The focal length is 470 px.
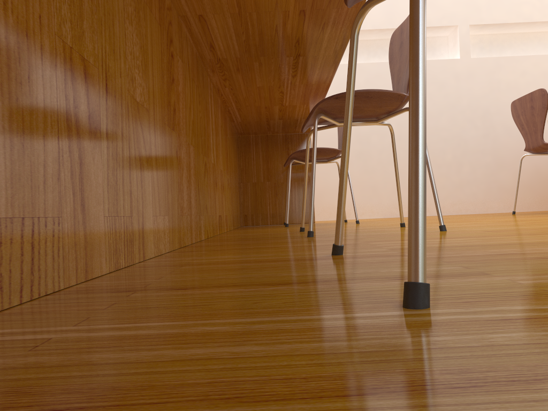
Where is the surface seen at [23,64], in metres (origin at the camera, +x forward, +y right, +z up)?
(0.42, -0.22, 0.12)

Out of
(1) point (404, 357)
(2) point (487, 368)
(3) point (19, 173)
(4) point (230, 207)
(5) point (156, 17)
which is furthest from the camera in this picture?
(4) point (230, 207)

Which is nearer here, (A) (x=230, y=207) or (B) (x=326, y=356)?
(B) (x=326, y=356)

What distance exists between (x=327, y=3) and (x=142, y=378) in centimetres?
109

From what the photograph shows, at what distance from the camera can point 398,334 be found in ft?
0.81

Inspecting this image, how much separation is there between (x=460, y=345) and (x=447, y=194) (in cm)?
366

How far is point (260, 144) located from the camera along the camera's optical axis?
2.90 m

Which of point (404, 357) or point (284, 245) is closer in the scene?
point (404, 357)

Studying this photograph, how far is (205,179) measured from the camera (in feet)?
4.88

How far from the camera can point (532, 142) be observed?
2754mm

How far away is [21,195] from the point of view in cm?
40

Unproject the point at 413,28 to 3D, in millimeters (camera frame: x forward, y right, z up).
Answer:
(347, 102, 130)

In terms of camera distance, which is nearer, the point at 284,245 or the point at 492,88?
the point at 284,245

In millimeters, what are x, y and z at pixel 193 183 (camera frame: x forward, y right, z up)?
(1259, -214, 59)

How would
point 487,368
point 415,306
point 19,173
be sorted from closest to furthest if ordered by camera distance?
1. point 487,368
2. point 415,306
3. point 19,173

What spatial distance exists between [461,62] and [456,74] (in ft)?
0.32

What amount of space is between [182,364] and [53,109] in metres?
0.35

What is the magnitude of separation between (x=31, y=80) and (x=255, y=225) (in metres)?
2.48

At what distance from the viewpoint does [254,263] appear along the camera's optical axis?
0.64 meters

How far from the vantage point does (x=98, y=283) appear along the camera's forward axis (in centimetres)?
51

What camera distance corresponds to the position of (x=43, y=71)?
0.45 metres

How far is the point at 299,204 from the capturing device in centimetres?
289

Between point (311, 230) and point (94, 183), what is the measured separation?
787mm
